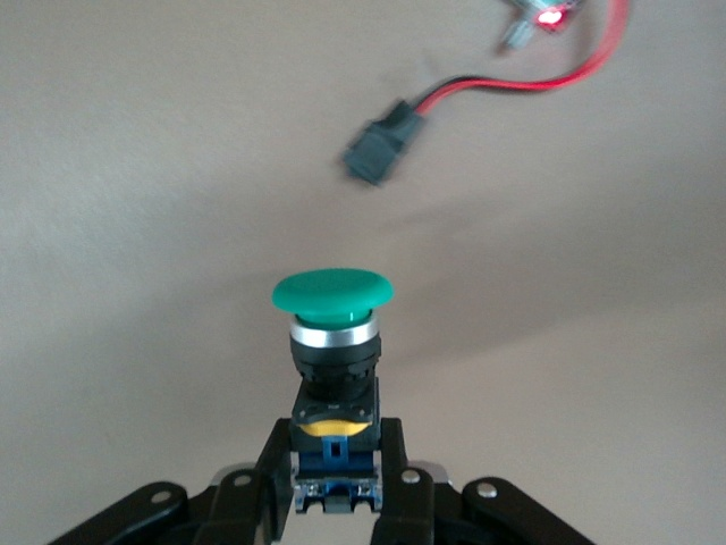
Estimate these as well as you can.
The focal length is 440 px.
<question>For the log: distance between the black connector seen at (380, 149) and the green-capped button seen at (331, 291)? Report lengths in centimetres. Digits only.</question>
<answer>7.5</answer>
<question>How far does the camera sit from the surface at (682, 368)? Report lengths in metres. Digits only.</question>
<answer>0.232</answer>
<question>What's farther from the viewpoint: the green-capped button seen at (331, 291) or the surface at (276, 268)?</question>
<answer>surface at (276, 268)</answer>
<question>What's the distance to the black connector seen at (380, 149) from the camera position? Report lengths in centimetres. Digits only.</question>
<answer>18.6</answer>
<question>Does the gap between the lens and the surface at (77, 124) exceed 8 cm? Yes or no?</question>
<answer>yes</answer>
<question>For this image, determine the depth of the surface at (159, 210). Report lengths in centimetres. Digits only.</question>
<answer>20.9</answer>
